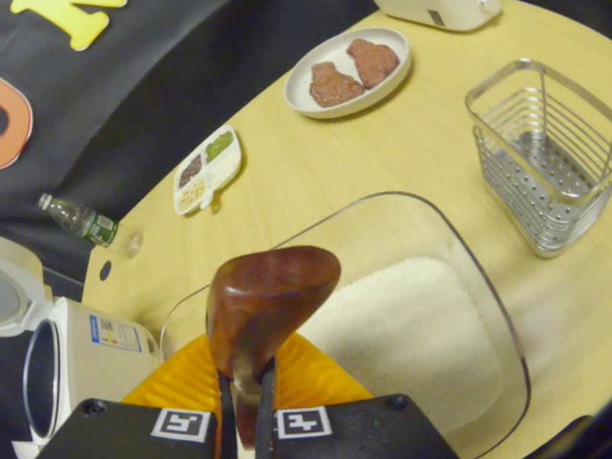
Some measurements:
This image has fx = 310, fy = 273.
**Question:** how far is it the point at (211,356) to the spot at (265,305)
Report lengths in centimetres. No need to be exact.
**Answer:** approx. 6 centimeters

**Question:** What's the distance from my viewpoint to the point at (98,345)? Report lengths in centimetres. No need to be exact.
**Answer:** approx. 23 centimeters

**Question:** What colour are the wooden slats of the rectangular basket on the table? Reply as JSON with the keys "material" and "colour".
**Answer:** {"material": "metal wire, not wooden slats", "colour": "silver"}

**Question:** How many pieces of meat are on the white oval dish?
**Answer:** Two pieces

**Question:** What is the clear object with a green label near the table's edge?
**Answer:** A plastic bottle

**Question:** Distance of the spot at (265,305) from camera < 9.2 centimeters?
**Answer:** yes

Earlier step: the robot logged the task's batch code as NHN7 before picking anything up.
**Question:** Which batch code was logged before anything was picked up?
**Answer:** The batch code logged was NHN7.

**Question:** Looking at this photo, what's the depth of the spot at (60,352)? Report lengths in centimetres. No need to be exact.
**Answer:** approx. 19 centimeters

